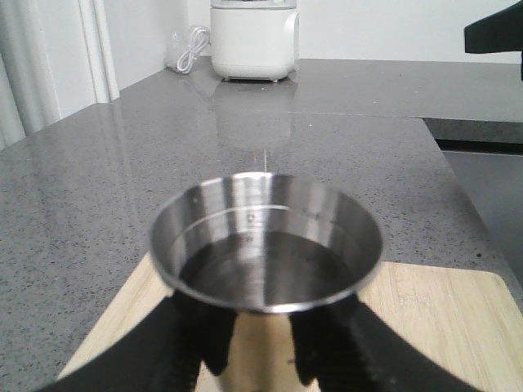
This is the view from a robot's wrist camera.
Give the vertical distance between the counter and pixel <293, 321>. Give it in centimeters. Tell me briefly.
Its height is 16.7 centimetres.
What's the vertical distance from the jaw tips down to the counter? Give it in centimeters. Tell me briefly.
The tips are 13.9 centimetres up.
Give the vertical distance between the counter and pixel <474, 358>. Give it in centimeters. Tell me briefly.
Its height is 2.0 centimetres.
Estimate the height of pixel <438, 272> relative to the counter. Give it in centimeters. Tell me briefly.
It's 2.0 centimetres up.
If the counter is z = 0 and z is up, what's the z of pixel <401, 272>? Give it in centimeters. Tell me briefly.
Its height is 1.9 centimetres.
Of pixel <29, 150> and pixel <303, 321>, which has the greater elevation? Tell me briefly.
Pixel <303, 321> is higher.
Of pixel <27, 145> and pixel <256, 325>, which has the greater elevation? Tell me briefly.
Pixel <256, 325> is higher.
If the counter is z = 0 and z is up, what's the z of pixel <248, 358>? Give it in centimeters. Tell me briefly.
It's 15.5 centimetres up.
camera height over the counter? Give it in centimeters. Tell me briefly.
It's 22.0 centimetres up.
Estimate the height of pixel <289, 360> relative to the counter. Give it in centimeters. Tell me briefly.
It's 15.4 centimetres up.
